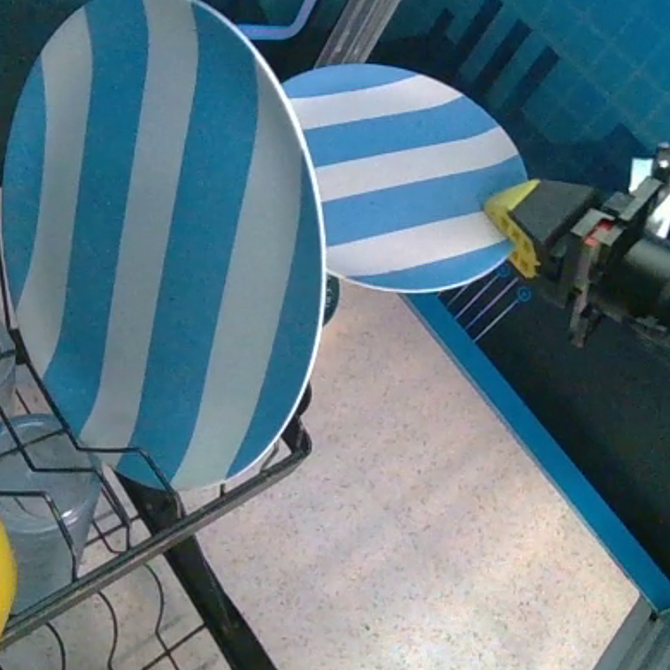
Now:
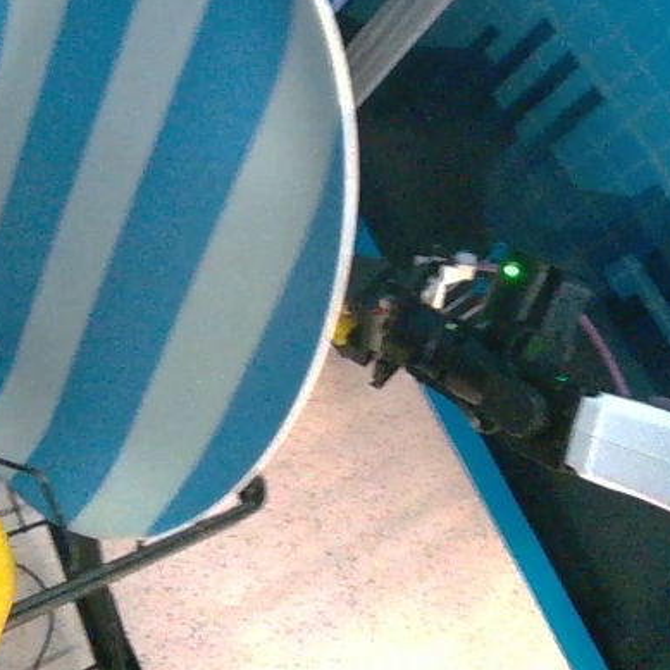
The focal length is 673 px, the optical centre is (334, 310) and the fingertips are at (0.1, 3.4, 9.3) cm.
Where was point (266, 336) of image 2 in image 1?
[286, 303]
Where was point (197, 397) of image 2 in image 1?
[245, 361]
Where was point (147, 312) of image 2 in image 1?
[196, 310]
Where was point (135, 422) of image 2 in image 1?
[203, 397]
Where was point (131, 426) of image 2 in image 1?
[201, 398]
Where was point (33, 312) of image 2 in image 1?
[110, 328]
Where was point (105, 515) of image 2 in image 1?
[194, 471]
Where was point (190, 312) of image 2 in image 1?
[228, 303]
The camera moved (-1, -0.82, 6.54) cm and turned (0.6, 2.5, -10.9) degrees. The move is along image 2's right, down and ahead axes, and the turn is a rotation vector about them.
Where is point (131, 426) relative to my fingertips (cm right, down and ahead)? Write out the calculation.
Match in image 1: (201, 398)
Lens distortion: small
Without the rotation = (201, 398) rotated by (-0.6, -2.5, 10.9) degrees = (155, 376)
Shift in y = 376 - 426 = -50 px
Pixels from centre = 376 - 310 = 66 px
Depth = (focal length × move down - pixels from centre × move ahead) / shift = (673 × (-0.82) - 66 × 6.54) / (-50) = (-551.86 - 431.64) / (-50) = -983.5 / (-50) = 19.7 cm
Right of the camera = (x - centre x) × depth / focal length = (131 - 334) × 19.7 / 673 = -5.9 cm
Down from the camera = (y - centre y) × depth / focal length = (426 - 310) × 19.7 / 673 = 3.4 cm
Offset = (right, down, depth) - fingertips = (-5.9, 3.4, 19.7) - (0.1, 3.4, 9.3) = (-6.0, 0.0, 10.4) cm
Would closing now pinch that exact spot? no
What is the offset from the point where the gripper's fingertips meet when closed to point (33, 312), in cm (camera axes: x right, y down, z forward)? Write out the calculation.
Match in image 1: (110, 328)
Lens distortion: small
Without the rotation = (110, 328) rotated by (-0.6, -2.5, 10.9) degrees = (77, 289)
Shift in x = 77 - 33 = 44 px
Pixels from centre = 77 - 334 = -257 px
Depth = (focal length × move right - pixels from centre × move ahead) / shift = (673 × (-1) - (-257) × 6.54) / 44 = (-673 - (-1680.78)) / 44 = 1007.78 / 44 = 22.9 cm
Right of the camera = (x - centre x) × depth / focal length = (33 - 334) × 22.9 / 673 = -10.2 cm
Down from the camera = (y - centre y) × depth / focal length = (312 - 310) × 22.9 / 673 = 0.1 cm
Offset = (right, down, depth) - fingertips = (-10.2, 0.1, 22.9) - (0.1, 3.4, 9.3) = (-10.3, -3.3, 13.6) cm
Would closing now pinch that exact spot? no
